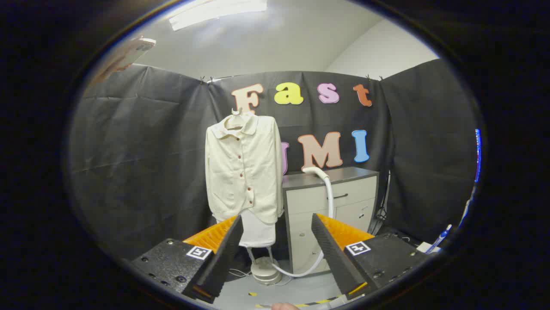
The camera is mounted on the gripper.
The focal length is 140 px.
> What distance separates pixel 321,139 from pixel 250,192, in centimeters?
69.7 cm.
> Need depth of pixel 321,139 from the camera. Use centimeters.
103.4 cm.
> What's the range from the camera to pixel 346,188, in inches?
24.8 in.
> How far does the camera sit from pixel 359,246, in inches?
2.6 in.
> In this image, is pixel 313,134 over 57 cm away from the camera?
Yes.
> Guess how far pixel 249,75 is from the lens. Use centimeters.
98.7 cm.
